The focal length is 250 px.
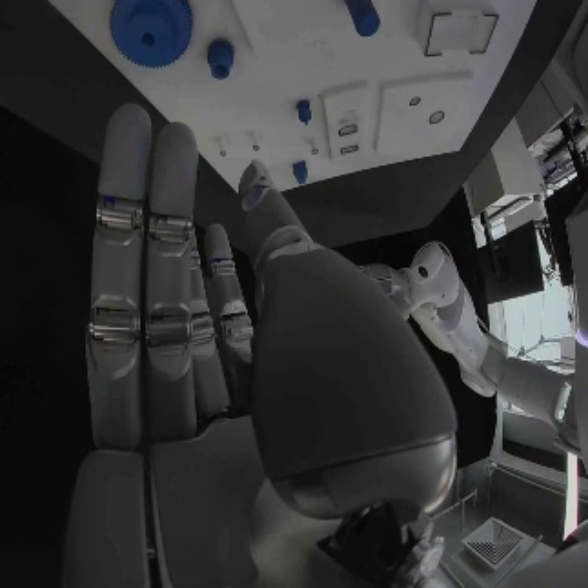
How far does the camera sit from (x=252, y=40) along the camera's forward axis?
0.469 ft

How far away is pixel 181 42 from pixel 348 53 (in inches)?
5.67

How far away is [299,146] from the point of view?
0.966 feet

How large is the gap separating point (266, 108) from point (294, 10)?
0.346ft

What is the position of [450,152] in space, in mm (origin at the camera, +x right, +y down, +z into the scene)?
(266, -183, 333)

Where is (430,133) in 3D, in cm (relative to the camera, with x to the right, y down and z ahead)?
(19.5, -17.4, 28.2)

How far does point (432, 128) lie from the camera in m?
0.269

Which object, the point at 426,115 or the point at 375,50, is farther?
the point at 426,115

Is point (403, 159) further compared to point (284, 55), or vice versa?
point (403, 159)

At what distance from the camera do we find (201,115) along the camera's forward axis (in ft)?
0.701

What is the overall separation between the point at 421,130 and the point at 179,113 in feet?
0.987

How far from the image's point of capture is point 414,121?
0.256m

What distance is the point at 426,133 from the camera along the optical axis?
0.282 m

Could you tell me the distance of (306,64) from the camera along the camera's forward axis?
0.181 meters

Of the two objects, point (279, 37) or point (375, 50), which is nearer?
point (279, 37)

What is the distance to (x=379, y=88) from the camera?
21.5 cm

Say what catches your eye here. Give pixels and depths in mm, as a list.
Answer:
- gear [150, 17]: 97 mm

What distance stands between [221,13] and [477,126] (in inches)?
14.48
